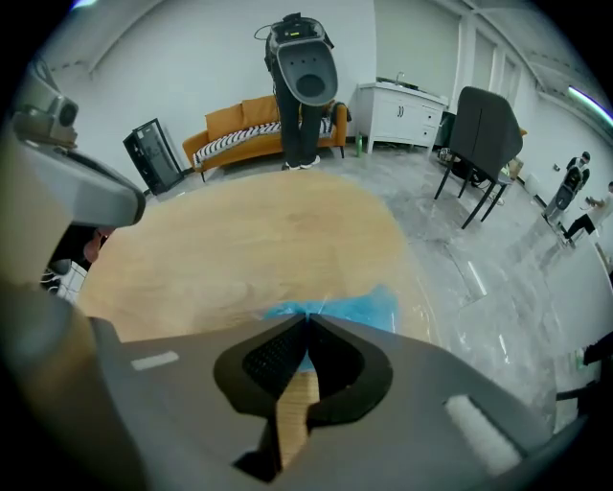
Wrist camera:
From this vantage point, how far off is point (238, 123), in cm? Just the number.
129.7
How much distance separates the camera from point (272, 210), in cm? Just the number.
23.2
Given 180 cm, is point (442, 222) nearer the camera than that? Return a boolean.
true
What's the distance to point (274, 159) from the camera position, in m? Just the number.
1.542
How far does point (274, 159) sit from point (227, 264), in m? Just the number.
1.729
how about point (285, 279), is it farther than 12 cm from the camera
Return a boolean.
true
